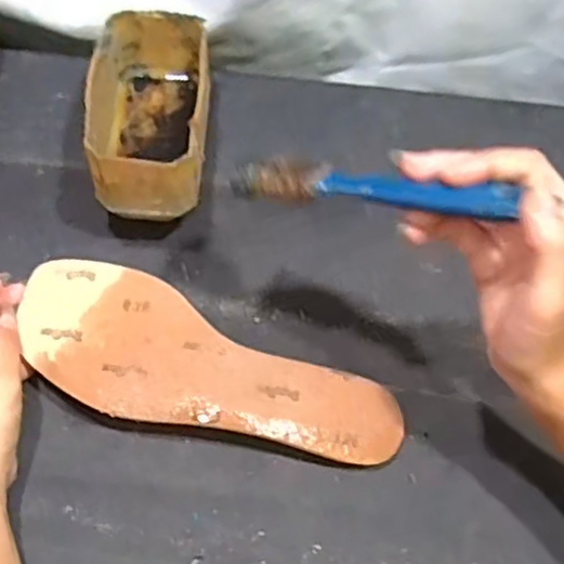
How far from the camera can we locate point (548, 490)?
426 millimetres

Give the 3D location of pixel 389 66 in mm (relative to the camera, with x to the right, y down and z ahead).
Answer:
(109, -223, 800)

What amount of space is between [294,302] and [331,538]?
17.1cm

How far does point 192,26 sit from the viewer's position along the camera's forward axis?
1.634 ft

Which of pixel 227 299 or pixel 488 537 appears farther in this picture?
pixel 227 299

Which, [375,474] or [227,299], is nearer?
[375,474]

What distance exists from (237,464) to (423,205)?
0.611 ft

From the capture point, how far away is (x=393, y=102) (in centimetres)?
56.2

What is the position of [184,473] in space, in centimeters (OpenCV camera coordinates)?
(-5.9, 11.7, 41.3)

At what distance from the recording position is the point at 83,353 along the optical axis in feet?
1.349

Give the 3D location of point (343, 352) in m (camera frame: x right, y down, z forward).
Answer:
(0.040, 0.050, 0.484)

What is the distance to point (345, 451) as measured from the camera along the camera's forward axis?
0.408 metres

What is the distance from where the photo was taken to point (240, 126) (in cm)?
52.9

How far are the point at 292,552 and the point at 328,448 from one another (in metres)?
0.064

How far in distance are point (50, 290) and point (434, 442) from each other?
25.4 centimetres

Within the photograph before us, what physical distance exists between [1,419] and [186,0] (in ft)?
1.461

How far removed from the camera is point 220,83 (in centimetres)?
55.2

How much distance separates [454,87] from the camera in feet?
2.643

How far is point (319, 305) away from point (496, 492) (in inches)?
6.66

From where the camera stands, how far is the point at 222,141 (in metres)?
0.521
